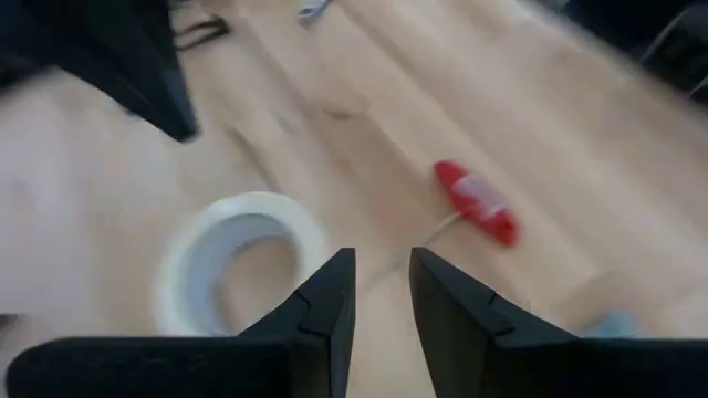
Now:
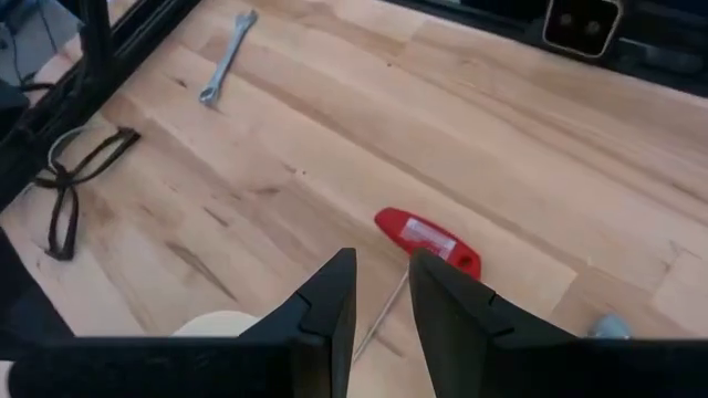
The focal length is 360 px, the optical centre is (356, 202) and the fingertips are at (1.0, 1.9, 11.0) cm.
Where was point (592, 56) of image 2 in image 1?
[683, 93]
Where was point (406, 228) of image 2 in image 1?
[459, 182]
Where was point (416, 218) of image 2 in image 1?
[471, 176]
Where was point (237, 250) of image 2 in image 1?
[292, 156]
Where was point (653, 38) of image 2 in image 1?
out of view
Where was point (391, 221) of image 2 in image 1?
[446, 173]
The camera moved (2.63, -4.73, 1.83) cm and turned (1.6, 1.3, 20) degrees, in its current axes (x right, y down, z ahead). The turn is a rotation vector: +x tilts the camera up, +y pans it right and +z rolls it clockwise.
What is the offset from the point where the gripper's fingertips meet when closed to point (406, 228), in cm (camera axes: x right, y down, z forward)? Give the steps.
Match in image 1: (459, 182)
Lens distortion: small
Without the rotation = (459, 182) rotated by (-1.6, -1.3, -20) degrees = (439, 160)
Parallax in y = 160 - 228 = -68 px
Pixels from centre = 160 - 202 = -42 px
Depth = (focal length * move down - pixels from centre * move ahead) / parallax = (360 * (-4.73) - (-42) * 1.83) / (-68) = (-1702.8 - (-76.86)) / (-68) = -1625.94 / (-68) = 23.9 cm
Right of the camera = (x - centre x) * depth / focal length = (406 - 356) * 23.9 / 360 = 3.3 cm
Down from the camera = (y - centre y) * depth / focal length = (228 - 202) * 23.9 / 360 = 1.7 cm
From the fingertips = (right, down, depth) - fingertips = (3.3, 1.7, 23.9) - (1.0, 1.9, 11.0) = (2.3, -0.2, 12.9) cm
Would closing now pinch that exact spot? no
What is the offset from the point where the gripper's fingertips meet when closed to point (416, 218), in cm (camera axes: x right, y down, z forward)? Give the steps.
Match in image 1: (471, 176)
Lens distortion: small
Without the rotation = (471, 176) rotated by (-1.6, -1.3, -20) degrees = (448, 150)
Parallax in y = 150 - 218 = -68 px
Pixels from centre = 150 - 202 = -52 px
Depth = (focal length * move down - pixels from centre * move ahead) / parallax = (360 * (-4.73) - (-52) * 1.83) / (-68) = (-1702.8 - (-95.16)) / (-68) = -1607.64 / (-68) = 23.6 cm
Right of the camera = (x - centre x) * depth / focal length = (416 - 356) * 23.6 / 360 = 3.9 cm
Down from the camera = (y - centre y) * depth / focal length = (218 - 202) * 23.6 / 360 = 1.0 cm
From the fingertips = (right, down, depth) - fingertips = (3.9, 1.0, 23.6) - (1.0, 1.9, 11.0) = (2.9, -0.9, 12.6) cm
Would closing now pinch that exact spot? no
